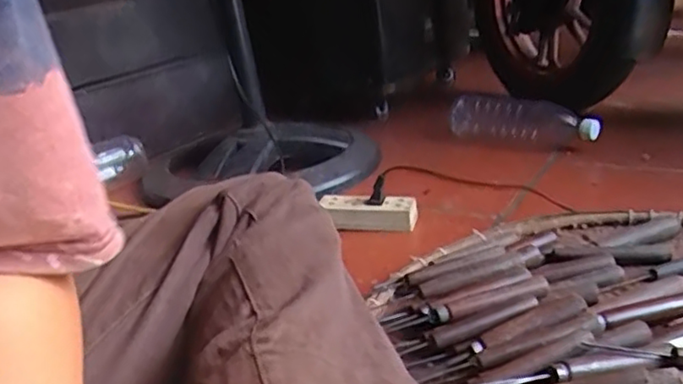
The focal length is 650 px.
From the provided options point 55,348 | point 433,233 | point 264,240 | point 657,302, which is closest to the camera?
point 55,348

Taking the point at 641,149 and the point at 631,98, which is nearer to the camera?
the point at 641,149

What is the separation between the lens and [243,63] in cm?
105.3

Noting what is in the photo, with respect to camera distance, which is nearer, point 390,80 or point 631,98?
point 390,80

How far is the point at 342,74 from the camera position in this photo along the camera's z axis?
142.4cm

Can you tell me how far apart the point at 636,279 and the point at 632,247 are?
0.161ft

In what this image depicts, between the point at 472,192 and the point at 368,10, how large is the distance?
0.55m

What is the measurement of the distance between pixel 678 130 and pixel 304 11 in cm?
80.4

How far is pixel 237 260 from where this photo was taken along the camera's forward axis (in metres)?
0.46

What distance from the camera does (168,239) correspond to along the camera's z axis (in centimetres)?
48.0

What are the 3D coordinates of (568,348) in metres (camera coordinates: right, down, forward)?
(0.171, 0.118, 0.489)

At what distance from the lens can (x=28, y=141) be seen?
237 millimetres

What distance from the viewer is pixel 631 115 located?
118.4cm

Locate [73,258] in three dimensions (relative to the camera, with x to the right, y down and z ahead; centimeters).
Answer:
(-11.5, 2.8, 27.7)

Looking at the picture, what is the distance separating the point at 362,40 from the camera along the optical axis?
132.8 cm

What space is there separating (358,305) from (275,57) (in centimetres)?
119.8

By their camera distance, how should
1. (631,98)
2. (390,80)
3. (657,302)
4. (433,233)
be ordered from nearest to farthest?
1. (657,302)
2. (433,233)
3. (390,80)
4. (631,98)

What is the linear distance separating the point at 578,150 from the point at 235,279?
79.3 centimetres

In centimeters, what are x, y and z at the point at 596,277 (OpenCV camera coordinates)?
(24.8, 8.3, 63.3)

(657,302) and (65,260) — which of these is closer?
(65,260)

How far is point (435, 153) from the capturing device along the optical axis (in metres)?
1.21

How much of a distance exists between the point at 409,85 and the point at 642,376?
1017mm

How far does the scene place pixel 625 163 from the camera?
997mm
